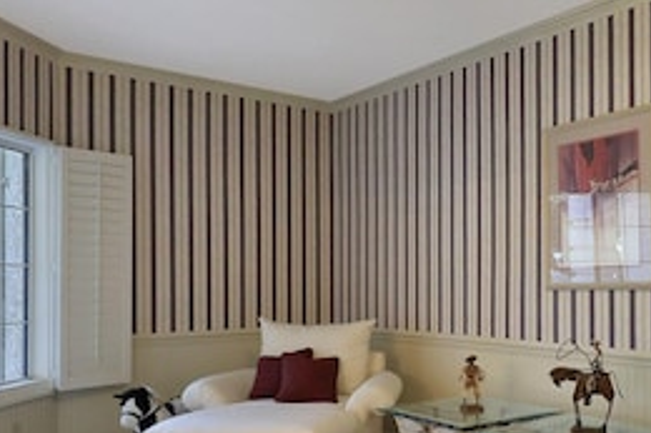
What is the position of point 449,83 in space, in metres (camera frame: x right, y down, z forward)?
(0.85, -0.88, 4.83)

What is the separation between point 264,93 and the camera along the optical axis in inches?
227

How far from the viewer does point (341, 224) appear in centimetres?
586

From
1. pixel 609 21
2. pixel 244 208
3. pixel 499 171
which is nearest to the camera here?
pixel 609 21

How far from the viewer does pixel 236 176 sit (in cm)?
563

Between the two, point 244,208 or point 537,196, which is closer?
point 537,196

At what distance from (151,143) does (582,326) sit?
3211mm

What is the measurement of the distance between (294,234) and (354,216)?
1.63ft

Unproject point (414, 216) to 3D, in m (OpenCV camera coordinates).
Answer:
(0.66, 0.01, 5.10)

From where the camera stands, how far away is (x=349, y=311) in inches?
227

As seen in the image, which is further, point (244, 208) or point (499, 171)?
point (244, 208)

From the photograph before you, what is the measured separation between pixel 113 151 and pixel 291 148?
1.29 meters

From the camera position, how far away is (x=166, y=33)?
4.58m

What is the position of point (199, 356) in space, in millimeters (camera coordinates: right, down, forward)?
(-868, 1034, 5401)

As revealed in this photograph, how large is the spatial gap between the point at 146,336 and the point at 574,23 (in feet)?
11.4

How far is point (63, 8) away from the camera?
4297 millimetres

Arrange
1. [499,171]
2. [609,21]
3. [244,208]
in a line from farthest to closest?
[244,208] → [499,171] → [609,21]

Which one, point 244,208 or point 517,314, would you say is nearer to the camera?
point 517,314

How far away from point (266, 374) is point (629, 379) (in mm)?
2260

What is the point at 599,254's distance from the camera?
3645mm

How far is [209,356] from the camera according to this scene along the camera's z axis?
544cm

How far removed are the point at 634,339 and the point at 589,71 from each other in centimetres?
148

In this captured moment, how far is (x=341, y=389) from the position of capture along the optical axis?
4555 millimetres
